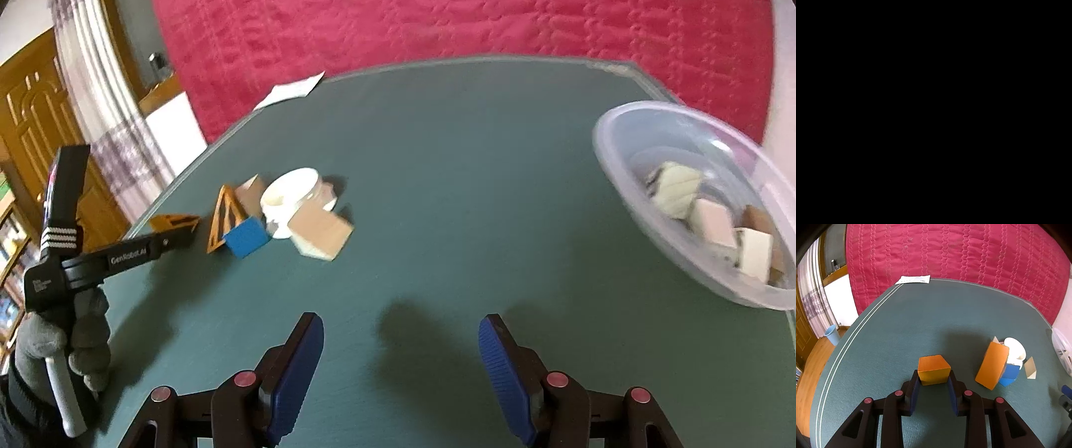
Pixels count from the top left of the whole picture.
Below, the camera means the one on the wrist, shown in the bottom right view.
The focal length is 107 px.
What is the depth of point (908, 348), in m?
0.164
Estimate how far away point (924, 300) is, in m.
0.274
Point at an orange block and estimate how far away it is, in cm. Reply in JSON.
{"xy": [933, 369], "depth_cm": 9.6}
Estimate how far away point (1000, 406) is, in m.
0.056
